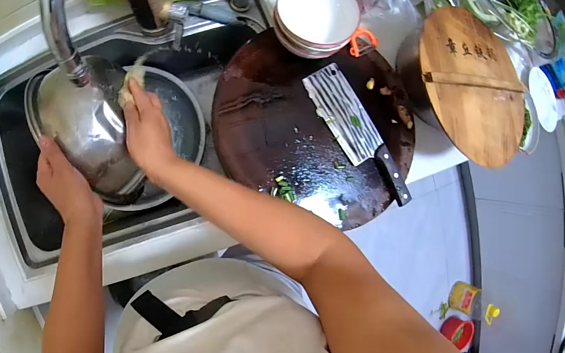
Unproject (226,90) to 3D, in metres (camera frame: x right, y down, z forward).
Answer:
(-0.090, -0.148, 0.534)

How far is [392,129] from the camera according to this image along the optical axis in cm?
59.9

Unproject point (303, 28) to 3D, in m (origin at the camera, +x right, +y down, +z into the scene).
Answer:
(0.040, -0.221, 0.455)

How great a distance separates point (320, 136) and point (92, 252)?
0.41 m

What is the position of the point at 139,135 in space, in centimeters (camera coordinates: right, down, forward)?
(-17.0, -5.3, 36.6)

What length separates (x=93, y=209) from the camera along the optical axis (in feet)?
1.14

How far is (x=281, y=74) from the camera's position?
55.3cm

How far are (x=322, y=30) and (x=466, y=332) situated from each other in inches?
71.13

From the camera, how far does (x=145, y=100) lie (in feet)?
1.31

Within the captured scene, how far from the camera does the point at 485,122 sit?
512mm

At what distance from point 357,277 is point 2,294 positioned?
65.0 centimetres

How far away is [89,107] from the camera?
14.10 inches

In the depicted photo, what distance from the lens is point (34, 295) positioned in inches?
18.76

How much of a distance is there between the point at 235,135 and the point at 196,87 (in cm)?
26.6

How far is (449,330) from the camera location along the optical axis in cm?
152.9

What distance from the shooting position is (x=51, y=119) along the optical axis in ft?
1.19
